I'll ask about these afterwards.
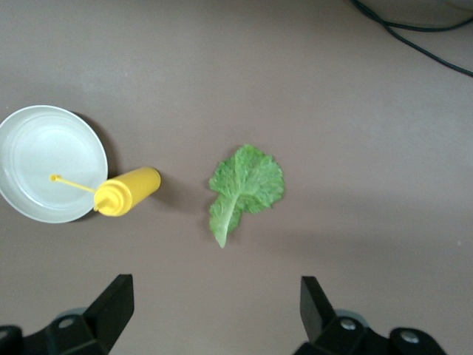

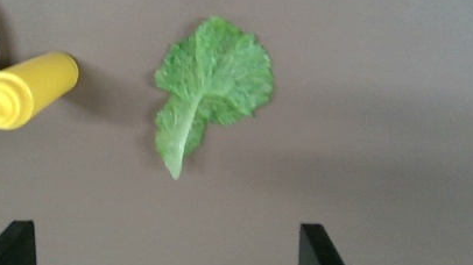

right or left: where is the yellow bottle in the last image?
left
